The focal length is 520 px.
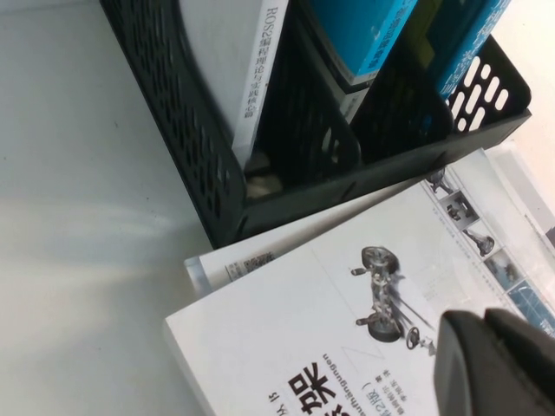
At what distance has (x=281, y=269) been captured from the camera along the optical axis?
32.7 centimetres

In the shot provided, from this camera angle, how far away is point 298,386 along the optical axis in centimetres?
29.6

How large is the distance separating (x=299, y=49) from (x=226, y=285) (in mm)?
168

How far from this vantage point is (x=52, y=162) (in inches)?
15.38

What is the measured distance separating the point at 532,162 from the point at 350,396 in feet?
1.101

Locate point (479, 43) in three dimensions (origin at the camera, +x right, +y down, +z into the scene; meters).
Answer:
(0.138, -0.115, 0.355)

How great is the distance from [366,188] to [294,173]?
0.063 metres

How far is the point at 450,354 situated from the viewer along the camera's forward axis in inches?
4.02

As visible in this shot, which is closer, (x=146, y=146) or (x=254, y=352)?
(x=254, y=352)

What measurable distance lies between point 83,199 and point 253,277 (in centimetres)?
14.9

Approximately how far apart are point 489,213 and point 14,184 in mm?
343

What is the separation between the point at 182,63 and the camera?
1.068 feet

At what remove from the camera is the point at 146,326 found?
0.350 m

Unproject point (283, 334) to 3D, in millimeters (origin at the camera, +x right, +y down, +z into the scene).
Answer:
(5, 71, 307)

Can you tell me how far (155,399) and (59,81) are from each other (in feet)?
0.862

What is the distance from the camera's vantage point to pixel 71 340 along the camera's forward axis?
1.100 ft

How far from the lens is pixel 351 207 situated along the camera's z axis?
372 millimetres

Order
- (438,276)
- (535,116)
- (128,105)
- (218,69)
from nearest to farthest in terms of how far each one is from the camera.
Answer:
1. (218,69)
2. (438,276)
3. (128,105)
4. (535,116)

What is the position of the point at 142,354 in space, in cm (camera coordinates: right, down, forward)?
(-8.5, 9.1, 34.1)

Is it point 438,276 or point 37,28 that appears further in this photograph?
point 37,28

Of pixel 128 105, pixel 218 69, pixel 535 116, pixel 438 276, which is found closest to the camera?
pixel 218 69

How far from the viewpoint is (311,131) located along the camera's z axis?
0.374m

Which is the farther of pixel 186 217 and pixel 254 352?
pixel 186 217
